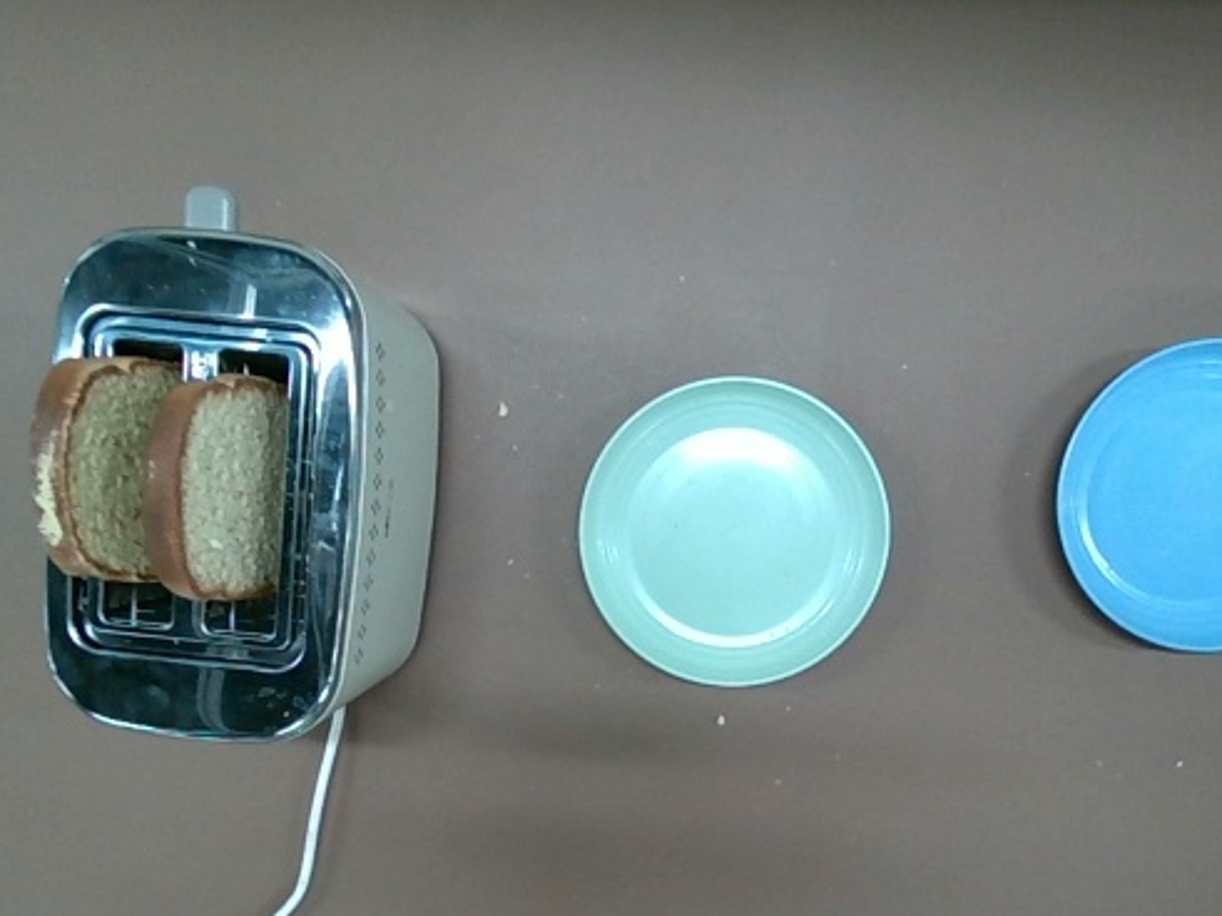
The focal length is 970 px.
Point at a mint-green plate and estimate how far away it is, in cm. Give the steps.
Pixel: (732, 526)
Edges: (578, 532), (889, 532)
Span in the image = 889 − 578 = 311 px
Actual span ≈ 20.1 cm
Distance from the camera = focal length × actual span ÷ span in the image = 970 × 20.1 ÷ 311 = 62.7 cm
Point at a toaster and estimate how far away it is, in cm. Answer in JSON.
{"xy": [389, 501], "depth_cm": 53.0}
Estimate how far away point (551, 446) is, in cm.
64.5
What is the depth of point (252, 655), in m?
0.48
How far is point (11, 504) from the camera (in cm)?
66.2
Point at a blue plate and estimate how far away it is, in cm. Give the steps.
Pixel: (1210, 491)
Edges: (1215, 339), (1215, 650)
Span in the image = 650 − 339 = 311 px
Actual span ≈ 19.9 cm
Distance from the camera = focal length × actual span ÷ span in the image = 970 × 19.9 ÷ 311 = 62.1 cm
